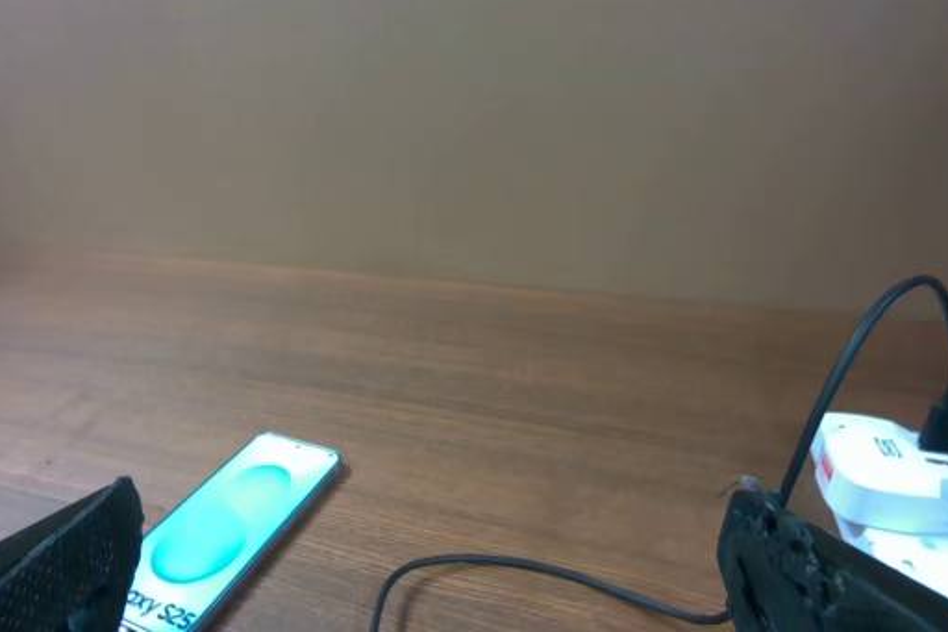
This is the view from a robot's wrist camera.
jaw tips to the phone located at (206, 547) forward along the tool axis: 16.4 cm
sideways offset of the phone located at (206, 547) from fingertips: 12.3 cm to the left
